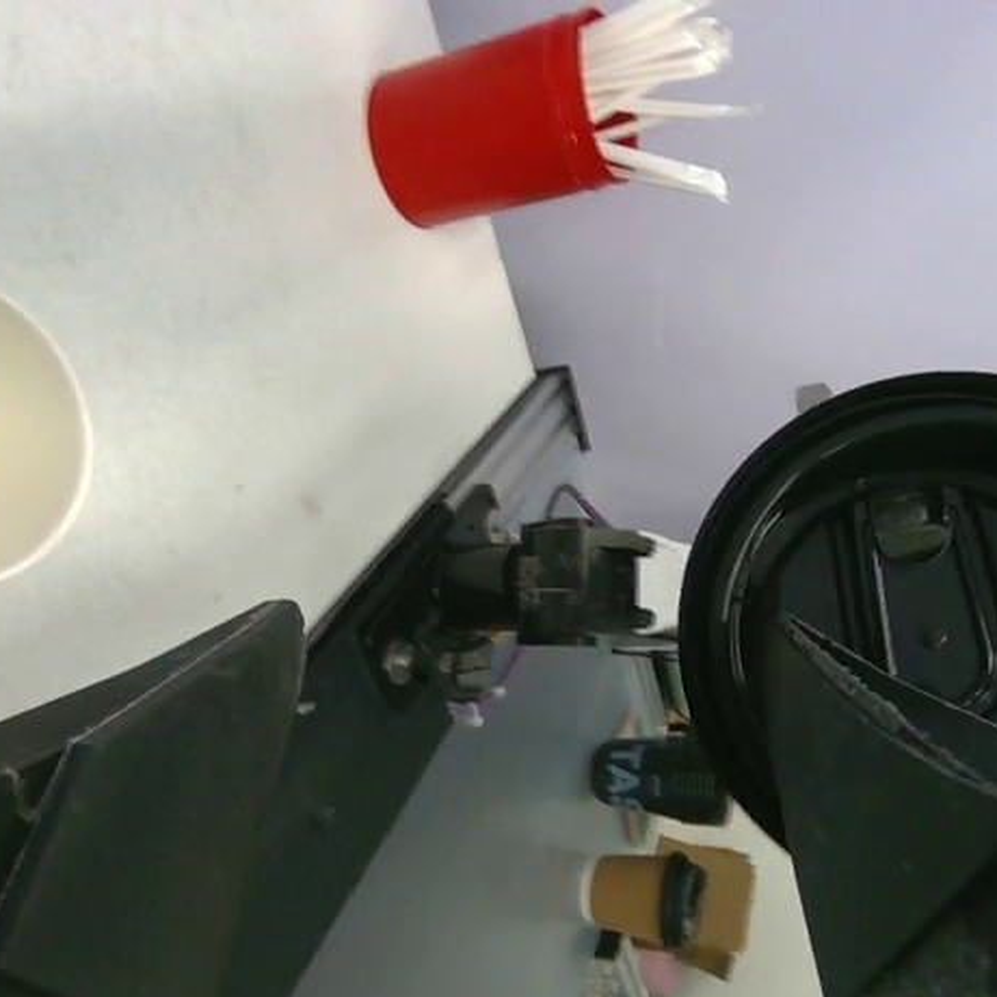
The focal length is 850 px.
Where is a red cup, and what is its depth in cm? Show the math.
Pixel: (481, 128)
Opposite edges: (478, 43), (515, 205)
Span in pixels = √((515 - 478)² + (205 - 43)²) = 166 px
Physical span ≈ 10.1 cm
Distance from the camera = focal length · physical span / span in pixels = 850 · 10.1 / 166 = 51.7 cm
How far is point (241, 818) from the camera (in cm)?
12.3
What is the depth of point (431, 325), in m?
0.62
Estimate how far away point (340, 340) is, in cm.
52.2
